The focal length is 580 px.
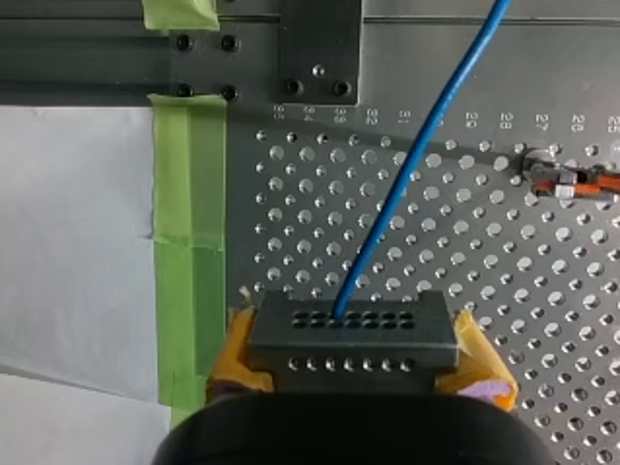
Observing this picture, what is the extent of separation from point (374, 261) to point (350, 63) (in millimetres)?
123

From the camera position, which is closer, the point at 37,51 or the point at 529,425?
the point at 529,425

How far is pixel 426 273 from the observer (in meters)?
0.368

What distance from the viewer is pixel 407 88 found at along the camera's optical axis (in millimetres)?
353

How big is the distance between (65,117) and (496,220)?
0.294 meters

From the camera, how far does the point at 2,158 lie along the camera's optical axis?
428 mm

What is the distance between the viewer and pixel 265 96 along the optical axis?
37.3cm

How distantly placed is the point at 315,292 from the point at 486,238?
0.116m

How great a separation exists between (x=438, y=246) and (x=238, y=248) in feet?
0.434

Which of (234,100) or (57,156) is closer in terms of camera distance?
(234,100)

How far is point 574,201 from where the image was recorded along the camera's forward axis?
341 mm

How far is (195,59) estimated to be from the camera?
38.0cm

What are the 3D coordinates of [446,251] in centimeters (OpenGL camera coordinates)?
(8.5, -1.2, -36.2)

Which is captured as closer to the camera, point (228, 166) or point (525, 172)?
point (525, 172)

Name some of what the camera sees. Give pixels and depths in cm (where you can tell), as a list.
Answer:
- dark connector block (352, 325)
- orange-tipped clip (595, 181): 19.2 cm
- blue cable (413, 164)

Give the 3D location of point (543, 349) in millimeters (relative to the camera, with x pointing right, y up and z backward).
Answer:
(146, -73, -358)

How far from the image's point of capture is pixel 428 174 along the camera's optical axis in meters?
0.358

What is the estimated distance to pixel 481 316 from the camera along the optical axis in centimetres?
36.4
